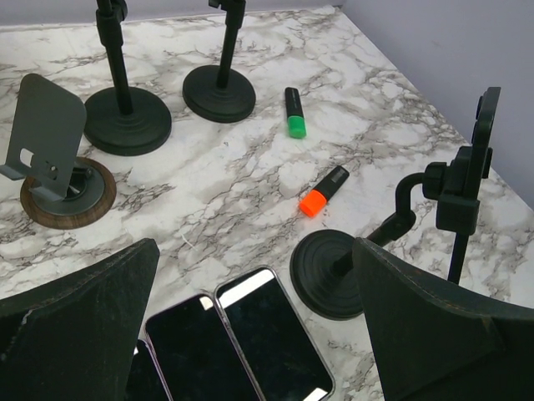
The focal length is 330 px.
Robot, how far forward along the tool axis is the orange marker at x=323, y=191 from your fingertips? about 22.0cm
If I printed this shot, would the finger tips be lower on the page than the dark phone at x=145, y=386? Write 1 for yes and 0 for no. 0
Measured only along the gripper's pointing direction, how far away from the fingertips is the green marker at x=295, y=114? about 35.6cm
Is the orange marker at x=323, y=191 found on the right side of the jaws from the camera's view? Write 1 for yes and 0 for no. 1
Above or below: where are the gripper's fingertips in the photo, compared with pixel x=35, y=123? below
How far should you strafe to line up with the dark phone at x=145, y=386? 10.4cm left
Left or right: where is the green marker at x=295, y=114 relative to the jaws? right
